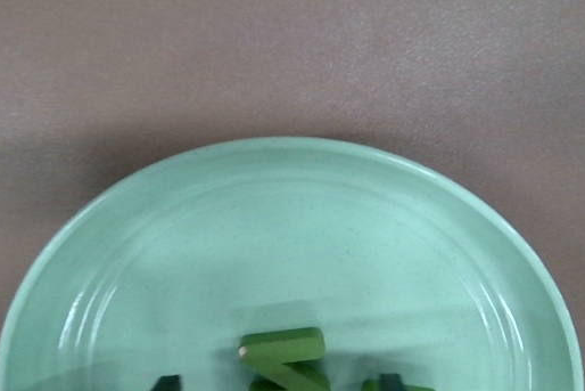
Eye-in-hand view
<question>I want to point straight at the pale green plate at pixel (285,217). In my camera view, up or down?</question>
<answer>Nudge it up.</answer>
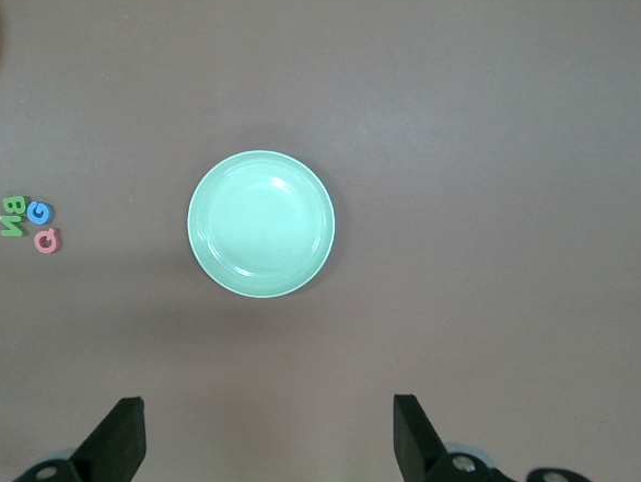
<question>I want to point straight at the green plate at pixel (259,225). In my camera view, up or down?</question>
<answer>Nudge it up.</answer>
